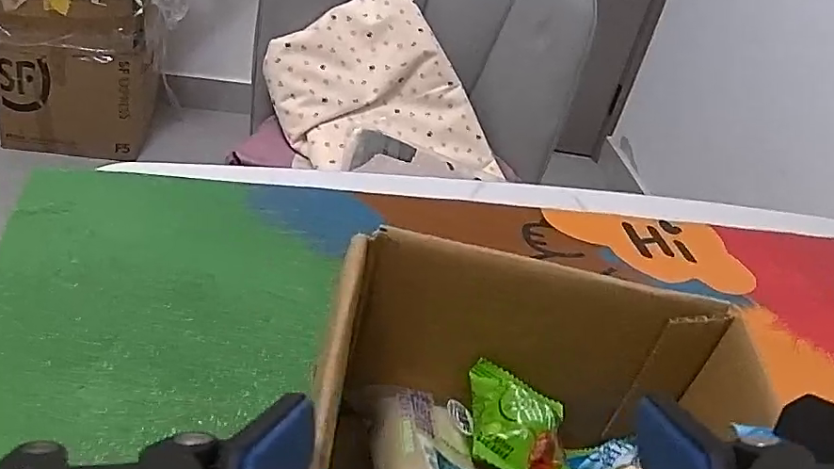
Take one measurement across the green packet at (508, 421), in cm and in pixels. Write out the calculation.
Real size ≈ 3.3 cm
Edges: (472, 423), (561, 419)
Size in pixels = √((561 - 472)² + (423 - 419)²) = 89 px
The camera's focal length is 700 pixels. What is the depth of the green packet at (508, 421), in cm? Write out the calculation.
Distance from the camera = focal length · real size / size in pixels = 700 · 3.3 / 89 = 26.0 cm
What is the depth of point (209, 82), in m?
1.802
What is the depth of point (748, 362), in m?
0.254
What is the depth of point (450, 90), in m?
0.979
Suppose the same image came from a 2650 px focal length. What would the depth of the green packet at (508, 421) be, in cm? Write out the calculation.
Distance from the camera = focal length · real size / size in pixels = 2650 · 3.3 / 89 = 98.3 cm
